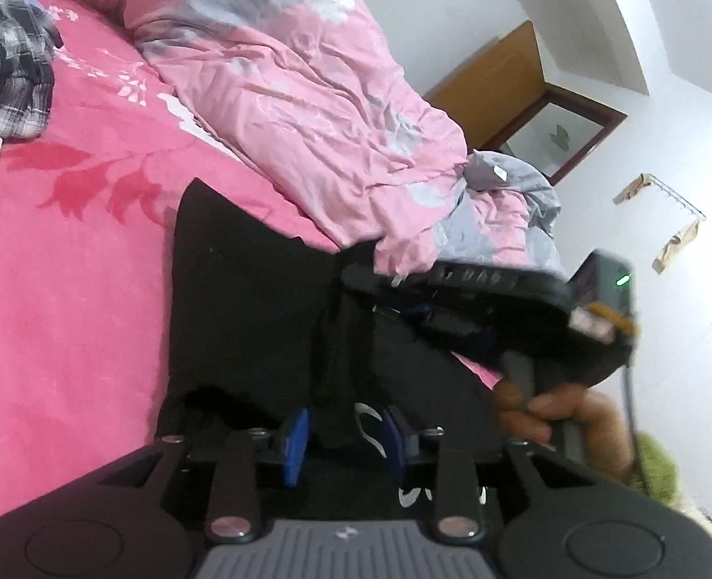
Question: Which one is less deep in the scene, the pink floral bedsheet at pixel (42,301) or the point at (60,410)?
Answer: point at (60,410)

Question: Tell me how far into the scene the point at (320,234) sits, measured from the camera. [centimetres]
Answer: 47.7

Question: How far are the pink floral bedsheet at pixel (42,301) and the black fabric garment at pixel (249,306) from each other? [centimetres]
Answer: 12.3

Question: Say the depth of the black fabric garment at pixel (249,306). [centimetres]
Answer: 22.5

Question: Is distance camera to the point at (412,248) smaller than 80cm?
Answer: yes

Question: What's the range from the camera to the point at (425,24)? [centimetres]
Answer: 202.1

